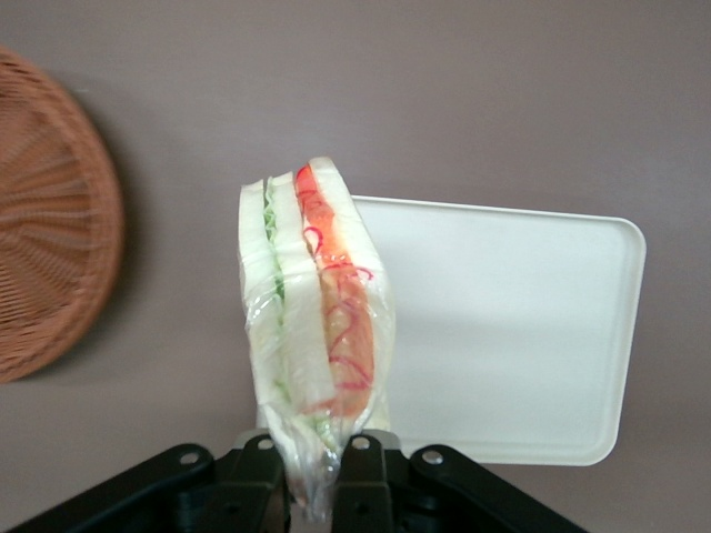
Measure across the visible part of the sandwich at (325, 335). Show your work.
Actual size ≈ 4.6 cm
Edges: (250, 346), (394, 326)
Size in the image = sqrt((394 - 250)^2 + (346 - 326)^2) = 145 px
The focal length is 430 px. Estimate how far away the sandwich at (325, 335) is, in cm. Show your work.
Distance from the camera = focal length * actual size / size in the image = 430 * 4.6 / 145 = 13.6 cm
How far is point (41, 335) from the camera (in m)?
0.383
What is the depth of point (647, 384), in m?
0.462
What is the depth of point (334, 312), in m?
0.136
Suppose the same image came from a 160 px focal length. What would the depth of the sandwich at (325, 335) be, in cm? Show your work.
Distance from the camera = focal length * actual size / size in the image = 160 * 4.6 / 145 = 5.1 cm
